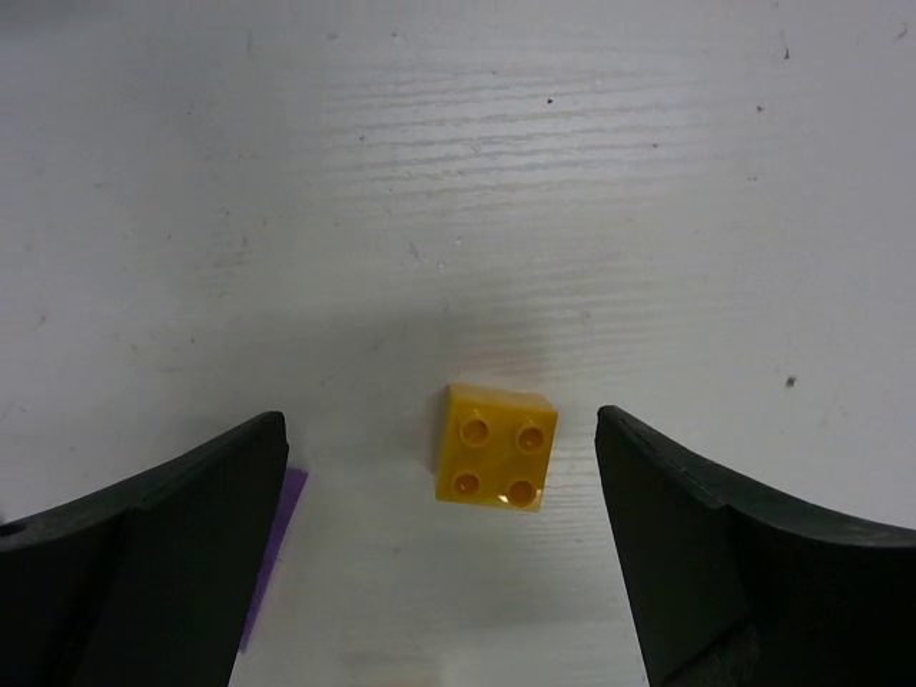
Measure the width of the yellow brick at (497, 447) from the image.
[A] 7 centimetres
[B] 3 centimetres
[B]
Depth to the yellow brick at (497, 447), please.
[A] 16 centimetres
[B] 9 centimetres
[A]
